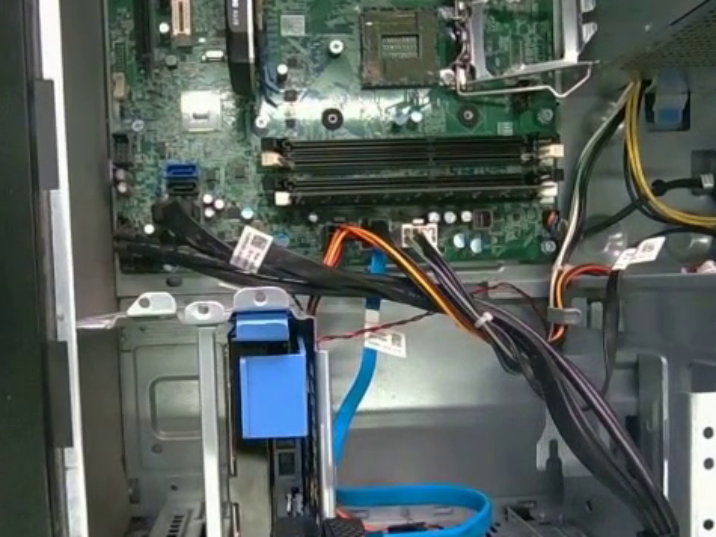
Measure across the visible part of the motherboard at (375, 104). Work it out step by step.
Actual size ≈ 24.6 cm
Opposite edges: (112, 104), (556, 104)
Size in pixels = 556 - 112 = 444 px
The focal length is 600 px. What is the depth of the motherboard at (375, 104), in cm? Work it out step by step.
Depth = focal length × actual size / size in pixels = 600 × 24.6 / 444 = 33.2 cm
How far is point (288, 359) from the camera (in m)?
0.190
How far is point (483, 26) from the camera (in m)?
0.327
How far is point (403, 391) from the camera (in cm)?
35.5
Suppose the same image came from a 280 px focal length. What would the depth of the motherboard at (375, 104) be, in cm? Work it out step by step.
Depth = focal length × actual size / size in pixels = 280 × 24.6 / 444 = 15.5 cm
